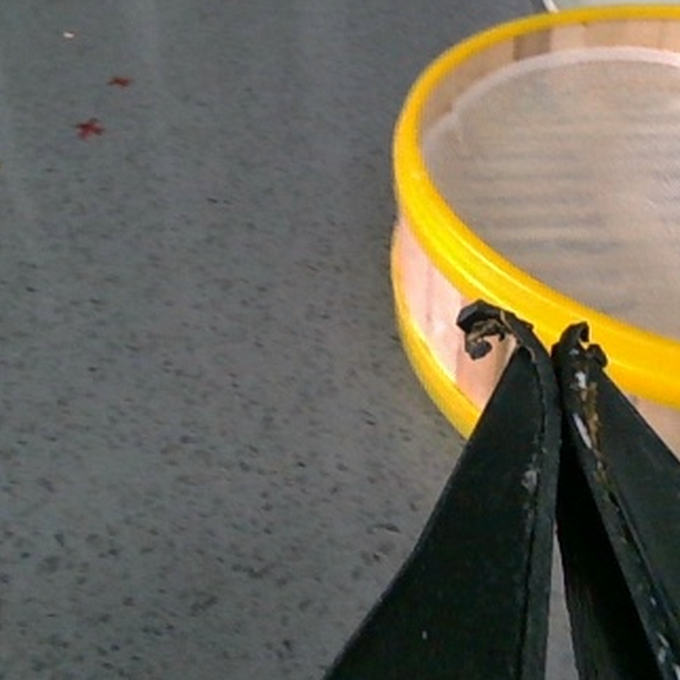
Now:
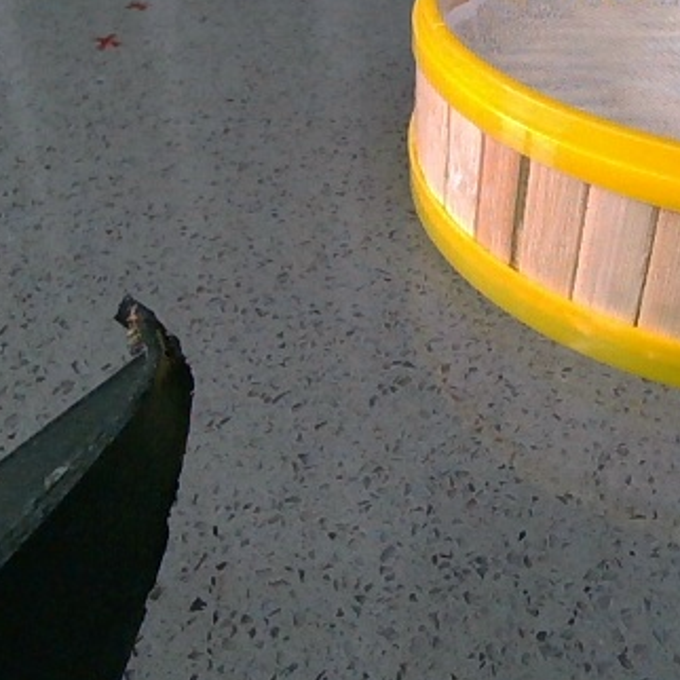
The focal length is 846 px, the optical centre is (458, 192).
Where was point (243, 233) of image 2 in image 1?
[227, 368]
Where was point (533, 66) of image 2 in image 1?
[516, 177]
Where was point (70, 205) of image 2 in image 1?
[53, 337]
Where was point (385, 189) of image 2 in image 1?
[369, 310]
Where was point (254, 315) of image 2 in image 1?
[238, 470]
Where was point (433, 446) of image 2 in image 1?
hidden
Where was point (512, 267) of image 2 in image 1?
hidden
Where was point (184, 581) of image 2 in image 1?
out of view
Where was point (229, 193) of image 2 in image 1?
[212, 318]
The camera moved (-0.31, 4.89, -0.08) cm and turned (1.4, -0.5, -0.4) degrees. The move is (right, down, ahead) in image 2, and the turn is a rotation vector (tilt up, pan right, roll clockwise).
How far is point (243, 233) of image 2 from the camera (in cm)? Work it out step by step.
Match in image 1: (227, 368)
Lens distortion: small
Corrected for the turn = (227, 368) rotated by (-1.4, 0.5, 0.4) degrees = (232, 388)
Parallax in y = 388 − 233 = 155 px
Pixels from centre = 388 − 192 = 196 px
Depth = (focal length × move down − pixels from centre × move ahead) / parallax = (846 × 4.89 − 196 × (-0.08)) / 155 = (4136.94 − (-15.68)) / 155 = 4152.62 / 155 = 26.8 cm
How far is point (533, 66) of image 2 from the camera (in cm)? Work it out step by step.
Match in image 1: (516, 177)
Lens distortion: small
Corrected for the turn = (516, 177) rotated by (-1.4, 0.5, 0.4) degrees = (523, 198)
Parallax in y = 198 − 66 = 132 px
Pixels from centre = 198 − 192 = 6 px
Depth = (focal length × move down − pixels from centre × move ahead) / parallax = (846 × 4.89 − 6 × (-0.08)) / 132 = (4136.94 − (-0.48)) / 132 = 4137.42 / 132 = 31.3 cm
